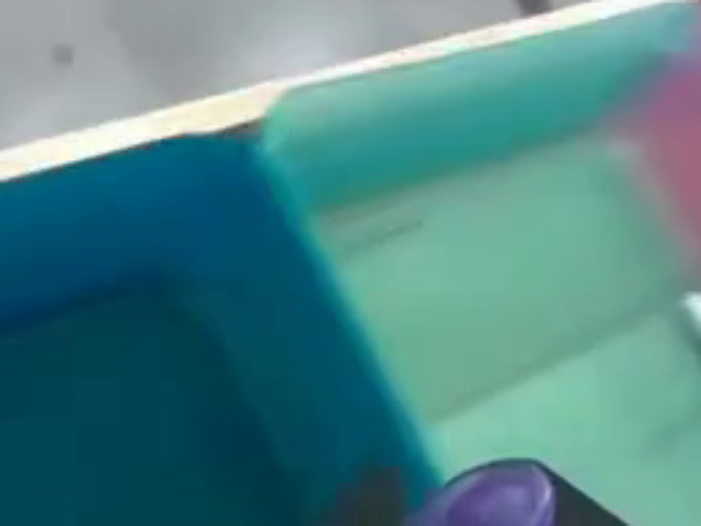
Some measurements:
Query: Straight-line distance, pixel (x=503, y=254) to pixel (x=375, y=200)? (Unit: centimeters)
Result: Just about 5.1 centimeters.
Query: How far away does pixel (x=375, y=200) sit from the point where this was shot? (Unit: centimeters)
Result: Around 31.3 centimeters.
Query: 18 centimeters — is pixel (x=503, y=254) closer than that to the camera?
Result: no
